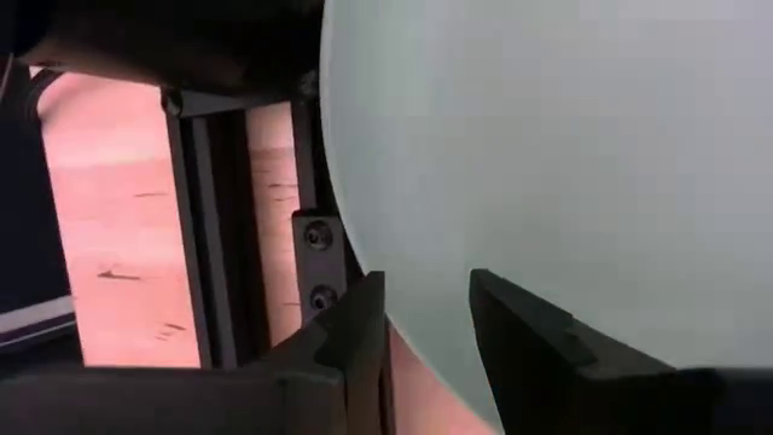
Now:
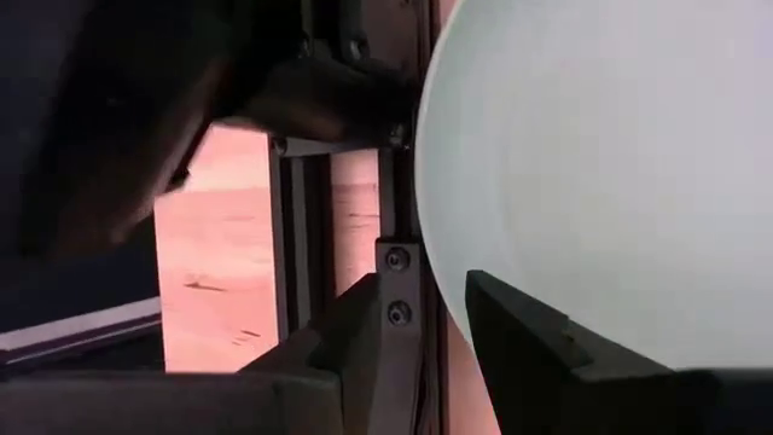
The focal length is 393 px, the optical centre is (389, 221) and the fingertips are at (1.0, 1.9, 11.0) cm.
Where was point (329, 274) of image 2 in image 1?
[250, 256]
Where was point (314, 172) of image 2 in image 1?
[222, 134]
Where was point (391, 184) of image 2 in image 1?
[309, 145]
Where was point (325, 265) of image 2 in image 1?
[245, 245]
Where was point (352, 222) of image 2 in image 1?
[274, 195]
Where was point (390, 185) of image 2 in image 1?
[308, 147]
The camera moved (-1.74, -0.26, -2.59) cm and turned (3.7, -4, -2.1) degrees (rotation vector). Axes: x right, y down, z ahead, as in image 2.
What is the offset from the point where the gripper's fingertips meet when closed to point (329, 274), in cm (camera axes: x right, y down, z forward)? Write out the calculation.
Same point in image 1: (250, 256)
Lens distortion: small
Corrected for the turn = (250, 256) rotated by (-3.7, 4, 2.1) degrees = (278, 276)
Disparity in x = 278 - 329 = -51 px
Pixels from centre = 278 - 389 = -111 px
Depth = (focal length * move right - pixels from centre * move ahead) / disparity = (393 * (-1.74) - (-111) * (-2.59)) / (-51) = (-683.82 - 287.49) / (-51) = -971.31 / (-51) = 19.0 cm
Right of the camera = (x - centre x) * depth / focal length = (329 - 389) * 19.0 / 393 = -2.9 cm
Down from the camera = (y - centre y) * depth / focal length = (274 - 221) * 19.0 / 393 = 2.6 cm
From the fingertips = (right, down, depth) - fingertips = (-2.9, 2.6, 19.0) - (1.0, 1.9, 11.0) = (-3.9, 0.7, 8.0) cm
Would the fingertips close on that exact spot? no
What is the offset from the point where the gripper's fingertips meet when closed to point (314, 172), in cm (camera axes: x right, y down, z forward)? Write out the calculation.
Same point in image 1: (222, 134)
Lens distortion: small
Corrected for the turn = (222, 134) rotated by (-3.7, 4, 2.1) degrees = (258, 157)
Disparity in x = 258 - 314 = -56 px
Pixels from centre = 258 - 389 = -131 px
Depth = (focal length * move right - pixels from centre * move ahead) / disparity = (393 * (-1.74) - (-131) * (-2.59)) / (-56) = (-683.82 - 339.29) / (-56) = -1023.11 / (-56) = 18.3 cm
Right of the camera = (x - centre x) * depth / focal length = (314 - 389) * 18.3 / 393 = -3.5 cm
Down from the camera = (y - centre y) * depth / focal length = (172 - 221) * 18.3 / 393 = -2.3 cm
From the fingertips = (right, down, depth) - fingertips = (-3.5, -2.3, 18.3) - (1.0, 1.9, 11.0) = (-4.5, -4.2, 7.3) cm
Would the fingertips close on that exact spot? no
